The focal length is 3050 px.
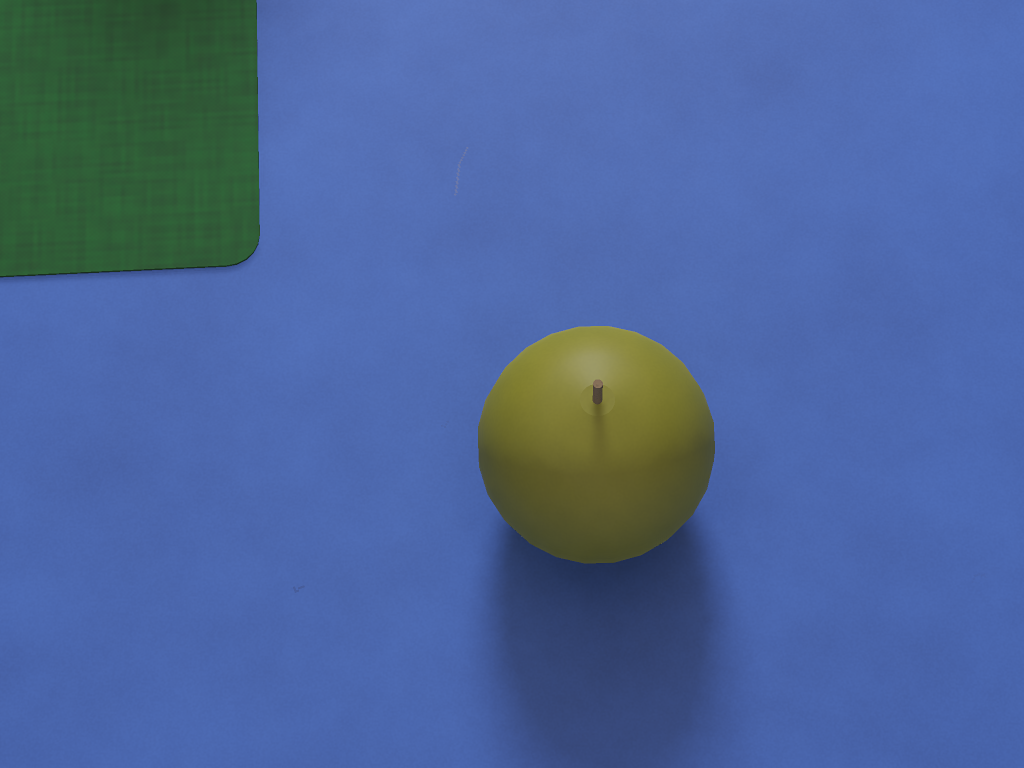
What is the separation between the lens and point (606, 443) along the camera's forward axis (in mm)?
780

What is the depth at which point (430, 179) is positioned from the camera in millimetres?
877

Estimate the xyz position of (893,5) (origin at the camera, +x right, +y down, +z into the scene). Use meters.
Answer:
(0.113, -0.112, 0.899)

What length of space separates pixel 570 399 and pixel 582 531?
0.034m

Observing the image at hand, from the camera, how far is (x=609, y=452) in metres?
0.780

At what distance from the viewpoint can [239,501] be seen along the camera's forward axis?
2.744ft

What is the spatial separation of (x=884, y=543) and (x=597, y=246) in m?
0.119

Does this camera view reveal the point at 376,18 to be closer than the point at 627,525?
No

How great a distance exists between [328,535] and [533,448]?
0.254 ft

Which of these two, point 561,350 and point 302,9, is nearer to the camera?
point 561,350

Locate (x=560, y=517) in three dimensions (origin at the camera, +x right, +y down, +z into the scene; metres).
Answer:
(0.013, 0.034, 0.787)

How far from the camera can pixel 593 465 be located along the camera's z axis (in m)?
0.780

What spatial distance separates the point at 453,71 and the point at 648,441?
6.33 inches

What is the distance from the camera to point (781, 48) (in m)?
0.893

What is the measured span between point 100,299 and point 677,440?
180mm

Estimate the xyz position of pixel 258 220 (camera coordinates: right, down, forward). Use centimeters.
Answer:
(-7.2, -4.7, 87.1)

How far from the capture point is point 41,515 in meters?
0.836

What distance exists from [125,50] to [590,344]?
0.189 m

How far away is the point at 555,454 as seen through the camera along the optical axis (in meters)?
0.782

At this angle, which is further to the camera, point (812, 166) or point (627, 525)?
point (812, 166)

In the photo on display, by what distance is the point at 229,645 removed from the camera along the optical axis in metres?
0.819
